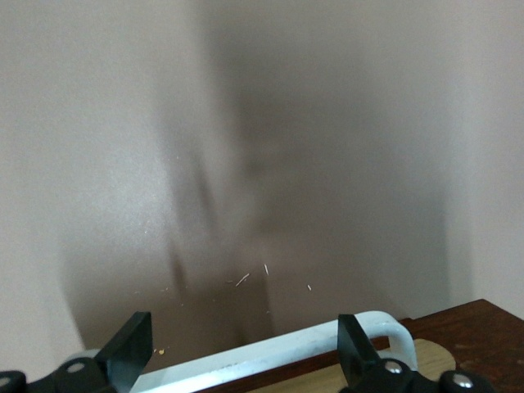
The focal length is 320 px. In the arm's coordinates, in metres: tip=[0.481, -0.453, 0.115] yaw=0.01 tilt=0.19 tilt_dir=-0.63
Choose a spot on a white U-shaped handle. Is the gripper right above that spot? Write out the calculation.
White U-shaped handle: pixel (270, 353)
Going straight down, the gripper lands at: (231, 242)
Error right in the image ≈ 0.011 m
Error up in the image ≈ -0.010 m
Image right, in the arm's axes = (cos(yaw), sin(yaw)) = (cos(0.01), sin(0.01)) = (1.000, 0.010)
Image up, in the arm's axes = (-sin(yaw), cos(yaw)) = (-0.010, 1.000)
Move = error right * image right + error up * image up = 0.011 * (1.000, 0.010) + (-0.010) * (-0.010, 1.000) = (0.011, -0.010) m
Goal = tip + move = (0.481, -0.453) + (0.011, -0.010) = (0.492, -0.463) m
Length of the move = sqrt(0.011^2 + (-0.010)^2) = 0.015 m
Lined up (within 0.02 m)? 0.015 < 0.02, so yes
